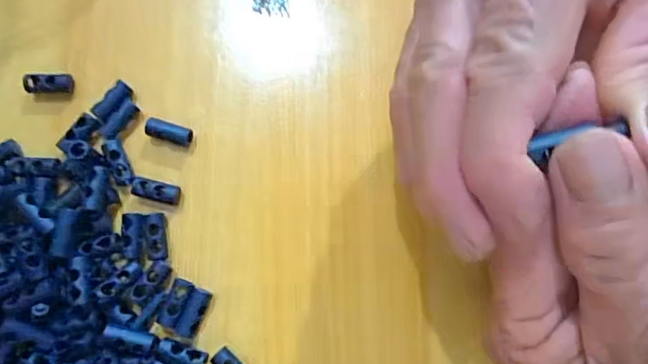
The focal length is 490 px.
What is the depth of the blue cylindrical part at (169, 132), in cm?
20.2
